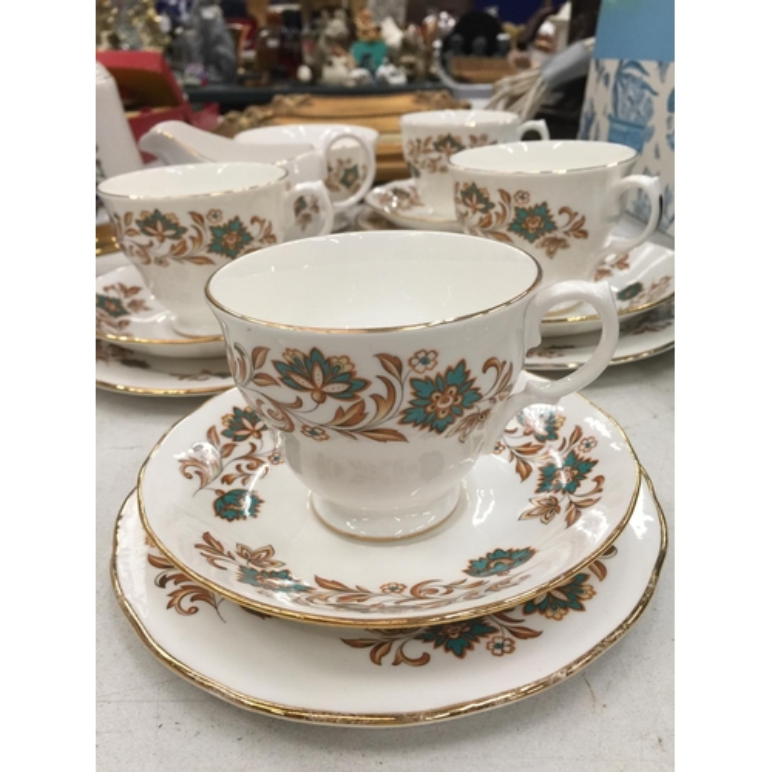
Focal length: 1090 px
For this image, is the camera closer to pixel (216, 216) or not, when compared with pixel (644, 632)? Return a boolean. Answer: false
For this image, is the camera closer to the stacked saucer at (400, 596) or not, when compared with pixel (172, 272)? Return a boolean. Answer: true
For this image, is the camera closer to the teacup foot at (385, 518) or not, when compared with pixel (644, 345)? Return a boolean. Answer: true
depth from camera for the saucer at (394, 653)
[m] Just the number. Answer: 0.286
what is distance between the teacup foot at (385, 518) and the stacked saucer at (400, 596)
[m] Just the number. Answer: 0.038
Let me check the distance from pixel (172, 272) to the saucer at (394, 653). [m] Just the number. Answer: 0.215
